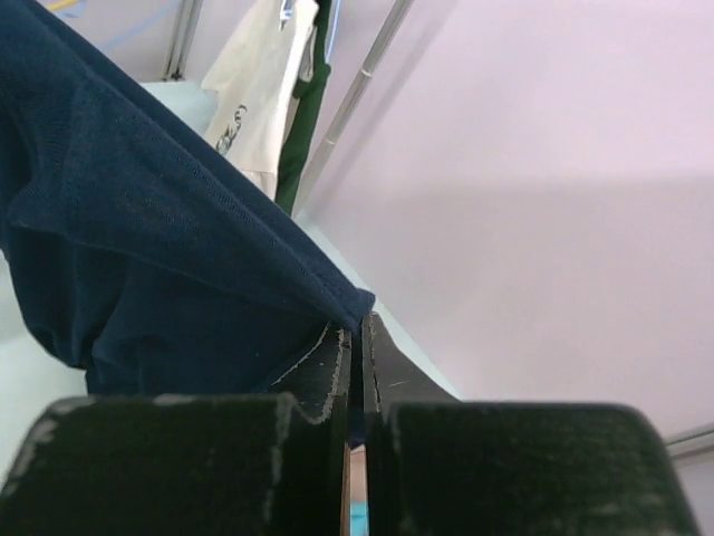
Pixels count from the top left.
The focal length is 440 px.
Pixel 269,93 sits 455 millimetres from the camera.
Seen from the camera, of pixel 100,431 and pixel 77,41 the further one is pixel 77,41.
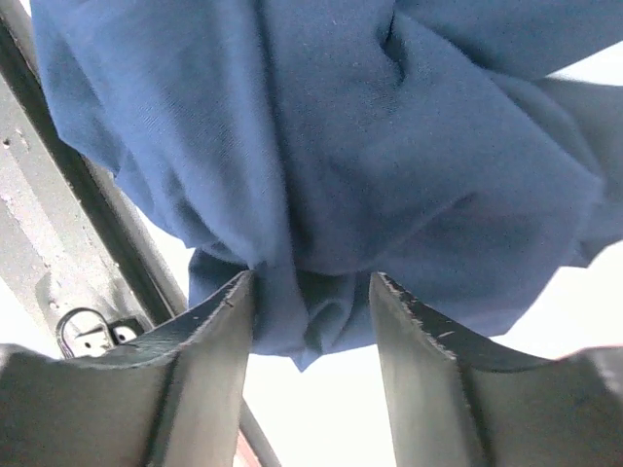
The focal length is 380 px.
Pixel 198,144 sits 138 millimetres from the camera.
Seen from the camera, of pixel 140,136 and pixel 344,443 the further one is pixel 344,443.
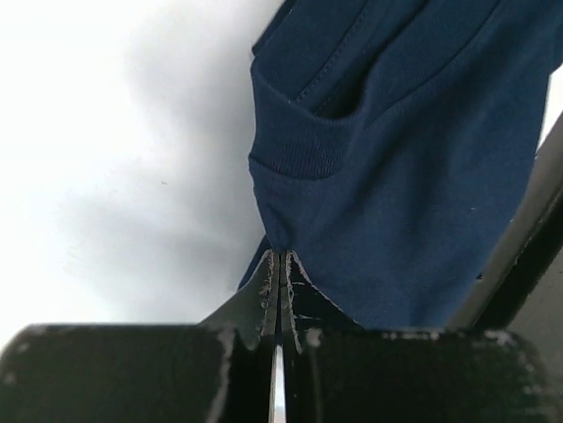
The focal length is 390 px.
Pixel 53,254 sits 220 millimetres from the camera.
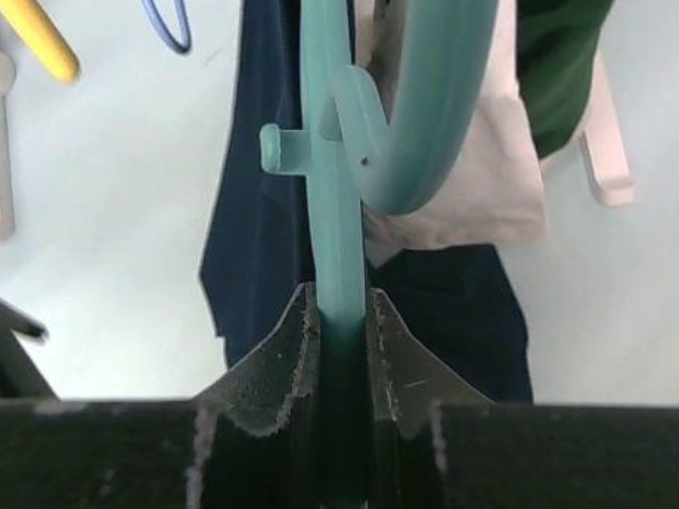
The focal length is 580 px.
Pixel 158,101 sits 562 millimetres from the camera.
